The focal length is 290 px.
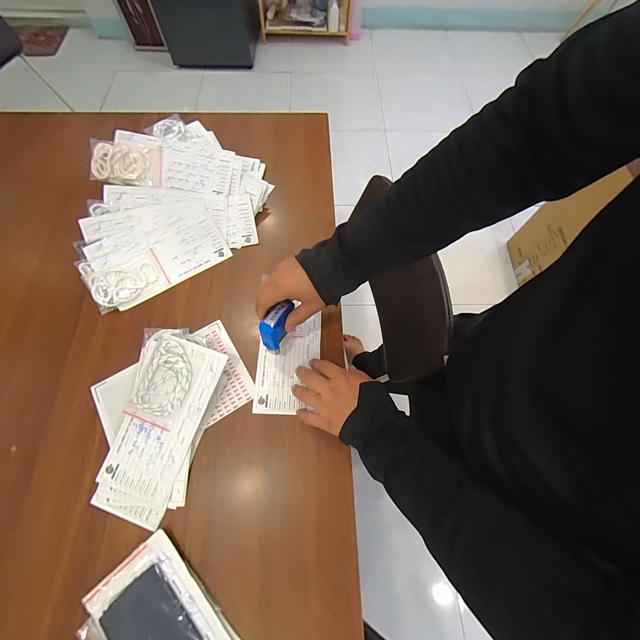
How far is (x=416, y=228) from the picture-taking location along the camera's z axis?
308 millimetres

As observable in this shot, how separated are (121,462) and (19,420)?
0.562 ft

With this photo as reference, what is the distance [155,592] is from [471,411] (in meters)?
0.42

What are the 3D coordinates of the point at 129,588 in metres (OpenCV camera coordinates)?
(-0.227, 0.320, 0.343)

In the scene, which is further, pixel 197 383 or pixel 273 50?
pixel 273 50

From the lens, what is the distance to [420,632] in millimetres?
905

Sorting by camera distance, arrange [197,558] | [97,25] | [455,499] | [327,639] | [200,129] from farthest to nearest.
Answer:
[97,25]
[200,129]
[197,558]
[327,639]
[455,499]

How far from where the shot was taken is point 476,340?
1.088 ft

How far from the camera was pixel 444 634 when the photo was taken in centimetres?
91.0

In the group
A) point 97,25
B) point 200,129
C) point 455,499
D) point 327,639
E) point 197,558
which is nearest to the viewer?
point 455,499

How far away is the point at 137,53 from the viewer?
1.81m

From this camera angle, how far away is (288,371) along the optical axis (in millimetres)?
452

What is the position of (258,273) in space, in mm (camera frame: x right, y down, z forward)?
(-114, -85, 528)

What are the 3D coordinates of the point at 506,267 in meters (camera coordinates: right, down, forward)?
(0.798, -0.224, 1.233)

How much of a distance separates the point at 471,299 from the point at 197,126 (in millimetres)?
1229

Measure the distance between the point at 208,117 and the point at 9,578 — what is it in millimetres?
848

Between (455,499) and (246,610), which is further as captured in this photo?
(246,610)

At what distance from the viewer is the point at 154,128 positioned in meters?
0.52

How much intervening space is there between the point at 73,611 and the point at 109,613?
4.5 cm

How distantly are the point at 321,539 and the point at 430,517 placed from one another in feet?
0.60

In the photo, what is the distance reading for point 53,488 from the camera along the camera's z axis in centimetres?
38.8

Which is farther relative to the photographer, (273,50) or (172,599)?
(273,50)

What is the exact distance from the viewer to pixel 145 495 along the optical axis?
1.252 ft
